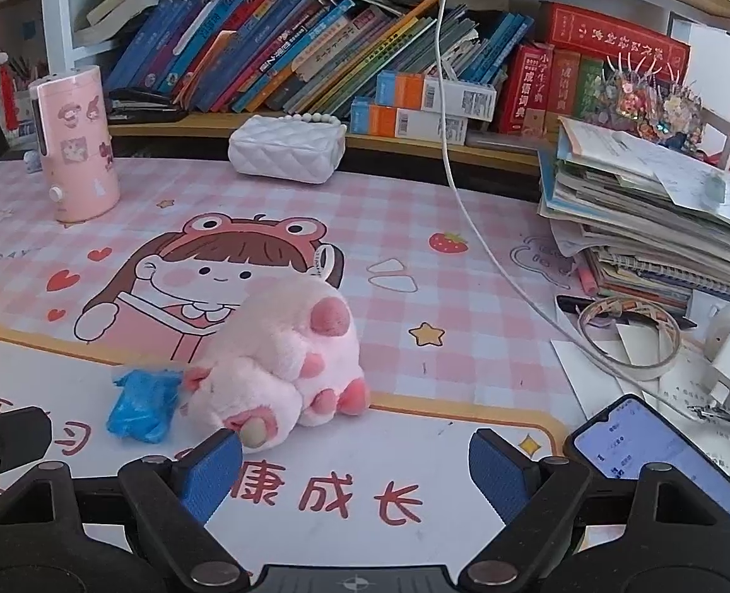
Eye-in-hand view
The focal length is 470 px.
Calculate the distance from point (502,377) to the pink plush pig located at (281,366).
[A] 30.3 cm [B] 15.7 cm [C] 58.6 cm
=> [B]
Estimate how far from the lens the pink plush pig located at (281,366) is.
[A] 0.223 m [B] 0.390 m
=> [A]
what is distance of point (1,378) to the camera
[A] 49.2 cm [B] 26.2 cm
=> [B]
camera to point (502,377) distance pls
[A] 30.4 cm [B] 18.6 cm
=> [A]
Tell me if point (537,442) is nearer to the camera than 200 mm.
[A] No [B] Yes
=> [A]
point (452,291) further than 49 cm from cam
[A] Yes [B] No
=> [B]
